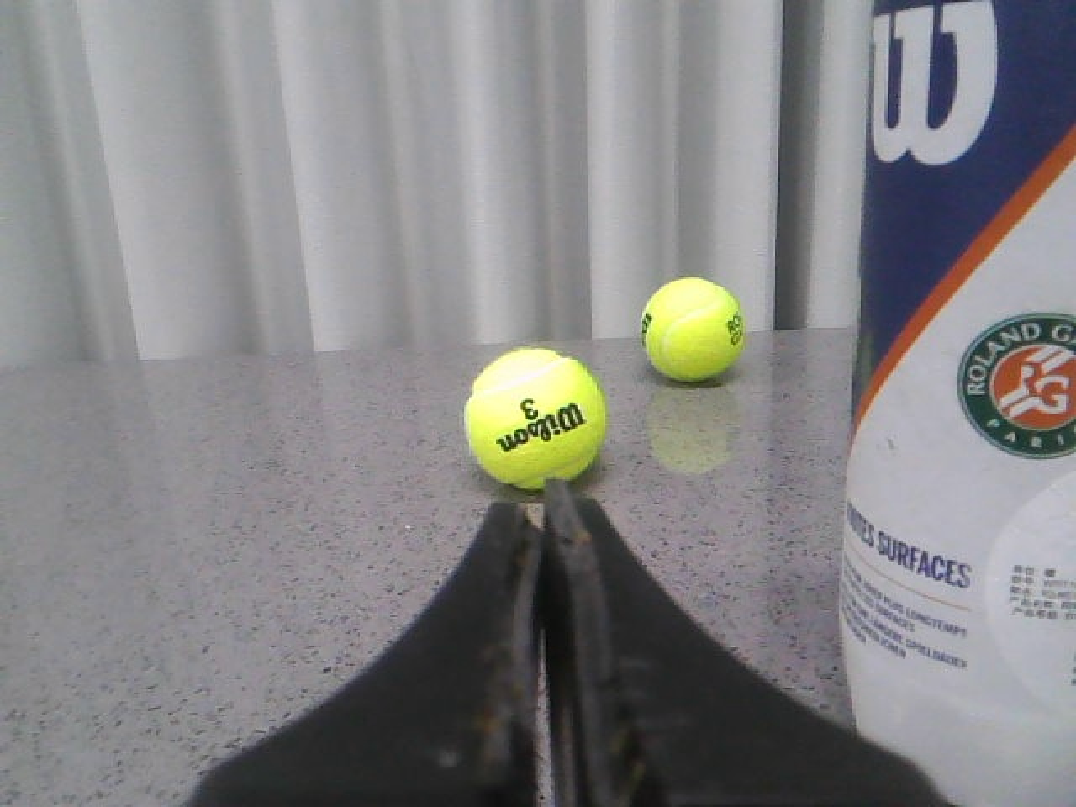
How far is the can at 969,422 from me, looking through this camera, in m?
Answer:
About 0.175 metres.
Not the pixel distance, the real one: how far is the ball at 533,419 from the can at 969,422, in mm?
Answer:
About 214 millimetres.
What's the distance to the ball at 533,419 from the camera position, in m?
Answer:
Maybe 0.367 metres.
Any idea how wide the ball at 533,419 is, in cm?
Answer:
I'd say 6.6 centimetres.
